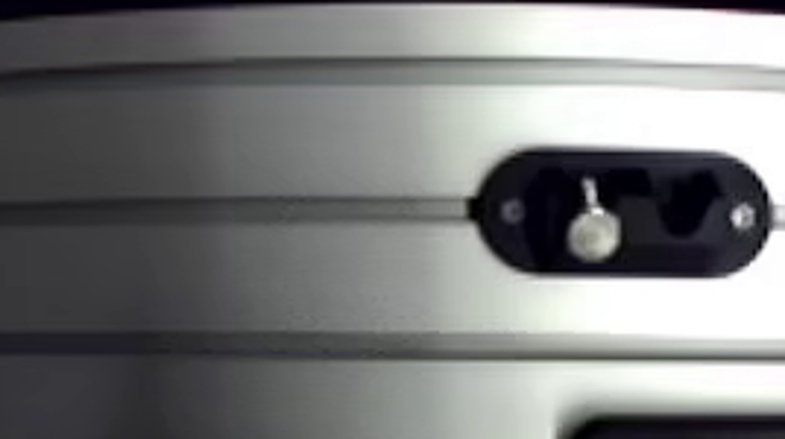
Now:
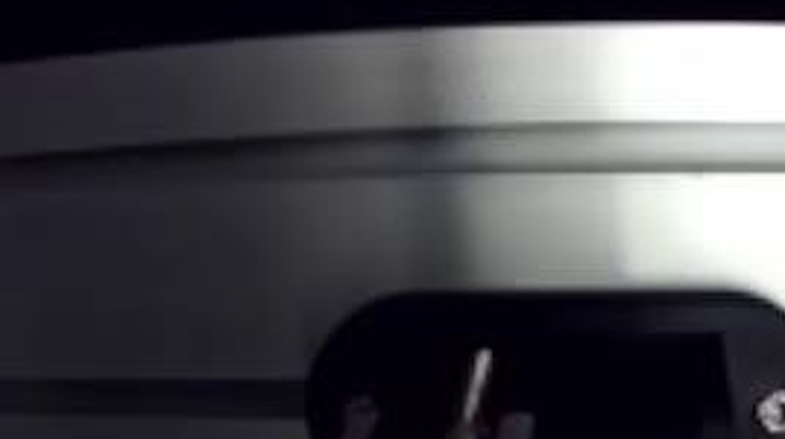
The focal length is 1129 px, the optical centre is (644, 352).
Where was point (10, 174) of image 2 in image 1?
[277, 71]
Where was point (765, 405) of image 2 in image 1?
[735, 212]
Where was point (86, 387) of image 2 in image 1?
[313, 206]
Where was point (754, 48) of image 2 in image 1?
[724, 24]
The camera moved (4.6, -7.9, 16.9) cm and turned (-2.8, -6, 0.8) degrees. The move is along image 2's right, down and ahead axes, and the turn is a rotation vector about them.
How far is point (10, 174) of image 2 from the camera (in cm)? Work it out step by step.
Match in image 1: (277, 71)
Lens distortion: too large to triangulate
Depth by eye: about 21.6 cm
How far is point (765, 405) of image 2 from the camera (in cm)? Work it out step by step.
Match in image 1: (735, 212)
Lens distortion: small
Corrected for the turn = (735, 212) rotated by (2.8, 6, -0.8) degrees = (854, 151)
Parallax in y = 151 - 405 = -254 px
Pixels from centre = 151 - 352 = -201 px
Depth = (focal length * move down - pixels from centre * move ahead) / parallax = (1129 * (-7.9) - (-201) * 16.9) / (-254) = (-8919.1 - (-3396.9)) / (-254) = -5522.2 / (-254) = 21.7 cm
